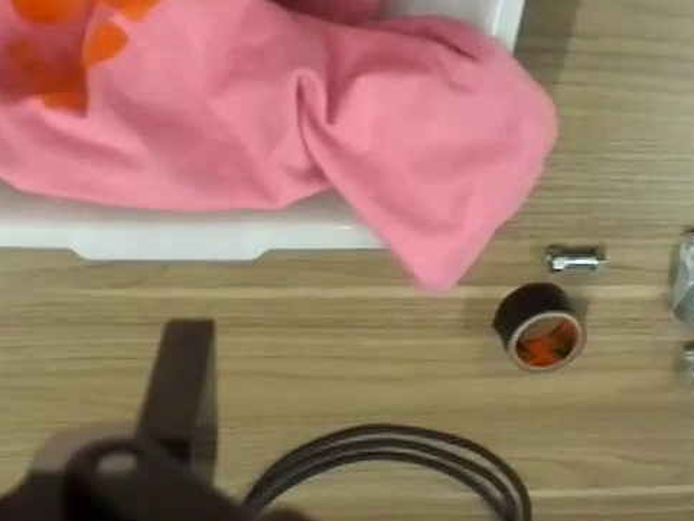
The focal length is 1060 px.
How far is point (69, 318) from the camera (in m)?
0.591
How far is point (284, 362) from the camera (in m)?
0.628
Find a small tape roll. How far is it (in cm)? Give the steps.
Location: (538, 325)
Edges: (503, 348), (573, 308)
Size in pixels = sqrt((573 - 503)**2 + (348 - 308)**2) = 81 px
Actual size ~ 4.6 cm
Distance = focal length * actual size / size in pixels = 1060 * 4.6 / 81 = 60.2 cm
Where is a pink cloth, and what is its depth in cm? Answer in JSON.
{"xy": [160, 65], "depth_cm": 44.0}
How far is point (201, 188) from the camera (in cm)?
44.1
